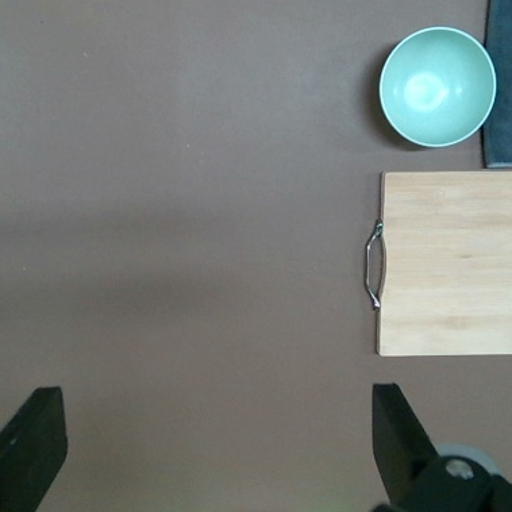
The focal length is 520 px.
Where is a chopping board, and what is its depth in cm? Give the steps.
Pixel: (474, 278)
Edge pixels: (508, 170), (508, 353)
Span in the image = 353 - 170 = 183 px
Actual span ≈ 23.6 cm
Depth = focal length · actual span / span in the image = 520 · 23.6 / 183 = 67.1 cm
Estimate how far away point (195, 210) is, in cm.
65.1
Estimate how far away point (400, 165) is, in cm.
64.9
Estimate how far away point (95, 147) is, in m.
0.639
